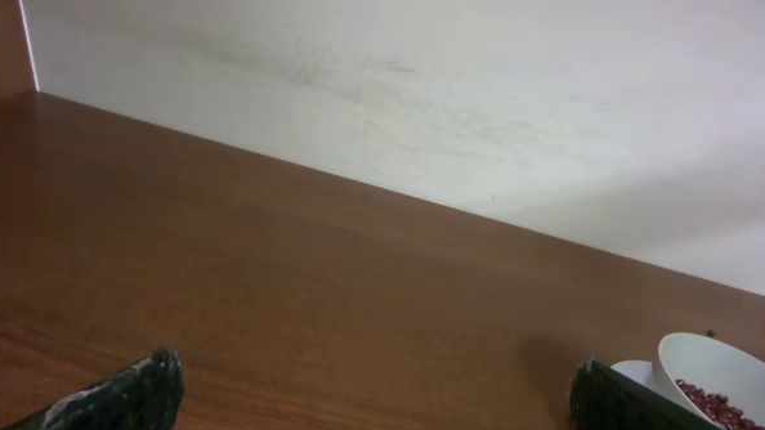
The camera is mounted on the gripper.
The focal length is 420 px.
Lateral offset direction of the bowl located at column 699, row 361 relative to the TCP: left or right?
Right.
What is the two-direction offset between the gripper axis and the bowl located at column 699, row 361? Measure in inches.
Right by 9.7 inches, then down by 6.3 inches.
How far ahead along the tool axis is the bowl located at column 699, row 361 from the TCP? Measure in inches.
About 7.0 inches.
